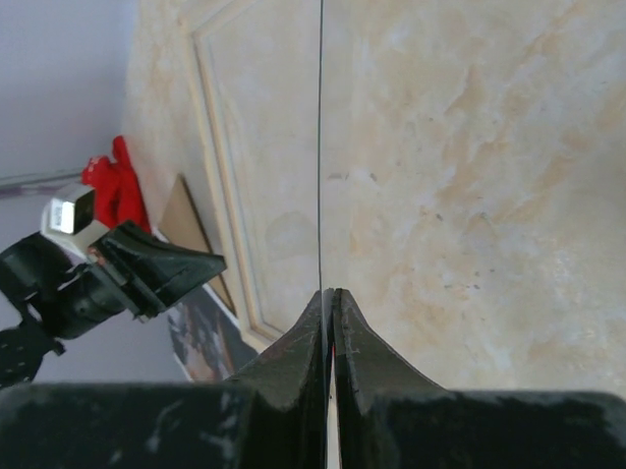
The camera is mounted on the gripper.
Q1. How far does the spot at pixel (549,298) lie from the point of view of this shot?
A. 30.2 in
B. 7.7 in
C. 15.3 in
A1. B. 7.7 in

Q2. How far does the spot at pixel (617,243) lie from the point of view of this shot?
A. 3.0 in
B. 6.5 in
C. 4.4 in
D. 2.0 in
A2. B. 6.5 in

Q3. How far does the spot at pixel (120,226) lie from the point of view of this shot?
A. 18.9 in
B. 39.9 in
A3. A. 18.9 in

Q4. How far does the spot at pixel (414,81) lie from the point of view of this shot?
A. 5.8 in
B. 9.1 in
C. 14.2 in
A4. B. 9.1 in

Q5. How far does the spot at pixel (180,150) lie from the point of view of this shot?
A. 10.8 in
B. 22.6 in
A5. B. 22.6 in

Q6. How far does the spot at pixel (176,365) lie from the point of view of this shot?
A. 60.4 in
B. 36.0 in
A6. B. 36.0 in

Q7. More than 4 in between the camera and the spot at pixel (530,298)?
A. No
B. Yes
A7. B. Yes

